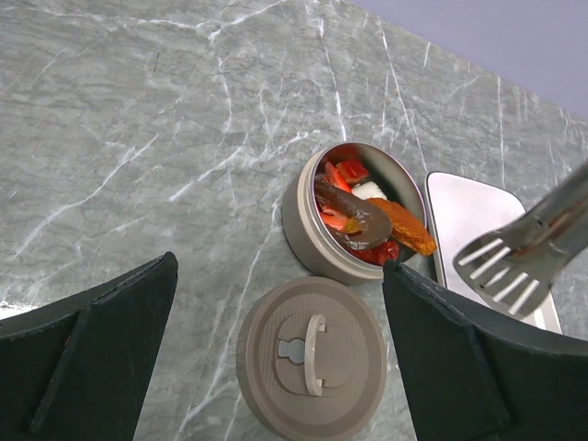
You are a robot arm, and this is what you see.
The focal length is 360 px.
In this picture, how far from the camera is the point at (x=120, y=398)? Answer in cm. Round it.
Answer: 10cm
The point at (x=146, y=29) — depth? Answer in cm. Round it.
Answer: 32cm
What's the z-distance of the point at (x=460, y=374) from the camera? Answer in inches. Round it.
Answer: 3in
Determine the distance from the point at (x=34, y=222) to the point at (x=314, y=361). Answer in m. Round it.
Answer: 0.21m
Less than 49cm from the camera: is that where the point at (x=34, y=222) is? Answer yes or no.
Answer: yes
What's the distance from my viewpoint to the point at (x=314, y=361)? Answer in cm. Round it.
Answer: 25cm
